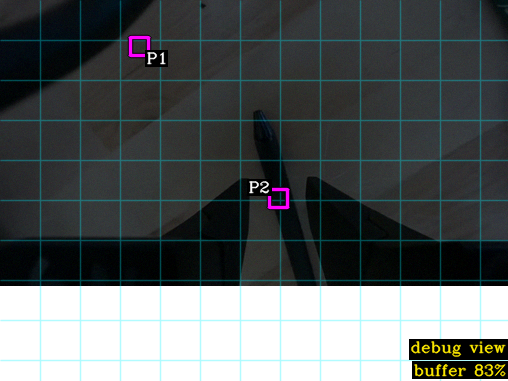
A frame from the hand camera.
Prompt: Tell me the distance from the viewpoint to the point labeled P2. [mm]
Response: The depth of the point labeled P2 is 118 mm.

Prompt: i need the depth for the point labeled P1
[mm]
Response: The scene depth at the point labeled P1 is 107 mm.

